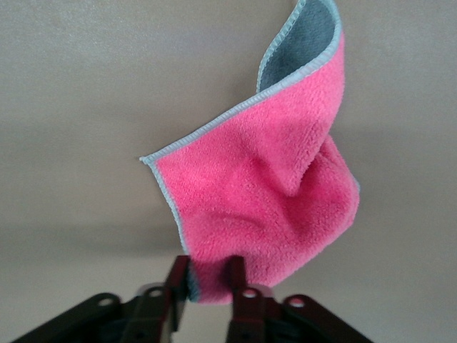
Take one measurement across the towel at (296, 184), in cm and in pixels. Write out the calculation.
Real size: about 11.0 cm
Endpoints: (225, 113), (343, 231)
Size in the image = sqrt((343 - 225)^2 + (231 - 113)^2) = 167 px
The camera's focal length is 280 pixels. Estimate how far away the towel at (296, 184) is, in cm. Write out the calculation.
Depth = focal length * real size / size in the image = 280 * 11.0 / 167 = 18.4 cm
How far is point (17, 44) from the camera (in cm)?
17.5
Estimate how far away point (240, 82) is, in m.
0.20
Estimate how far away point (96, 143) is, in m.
0.20
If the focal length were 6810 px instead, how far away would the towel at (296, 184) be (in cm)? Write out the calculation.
Depth = focal length * real size / size in the image = 6810 * 11.0 / 167 = 448.6 cm
